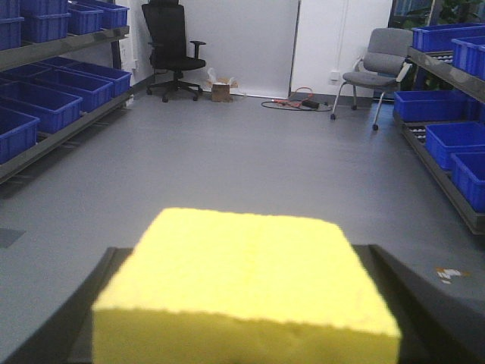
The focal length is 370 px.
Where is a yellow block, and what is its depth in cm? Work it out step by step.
Position in the image: (247, 292)
Opposite edges: (107, 285), (375, 285)
Span in pixels = 375 - 107 = 268 px
True span ≈ 5.9 cm
Distance from the camera = focal length · true span / span in pixels = 370 · 5.9 / 268 = 8.1 cm
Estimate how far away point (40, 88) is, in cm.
262.4
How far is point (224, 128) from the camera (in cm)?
325.7
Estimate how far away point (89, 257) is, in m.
1.60
